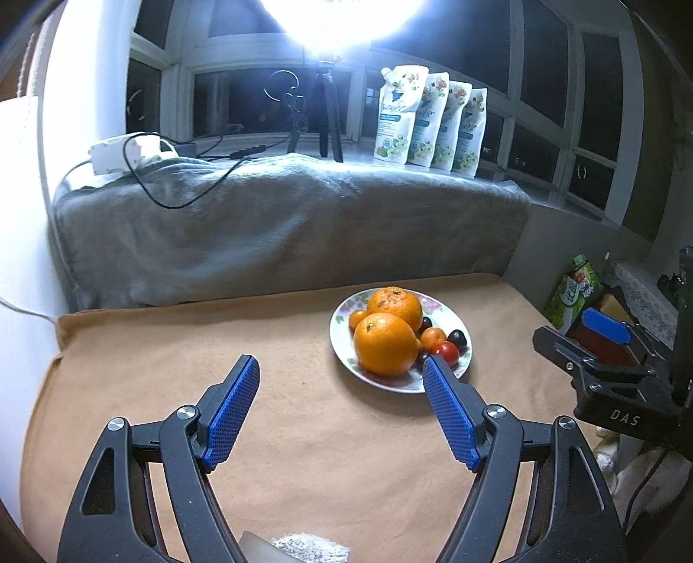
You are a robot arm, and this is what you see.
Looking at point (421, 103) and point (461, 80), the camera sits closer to point (421, 103).
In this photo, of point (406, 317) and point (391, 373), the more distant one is point (406, 317).
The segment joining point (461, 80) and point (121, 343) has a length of one thousand four hundred eighty-six millimetres.
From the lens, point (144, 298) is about three hundred six millimetres away.
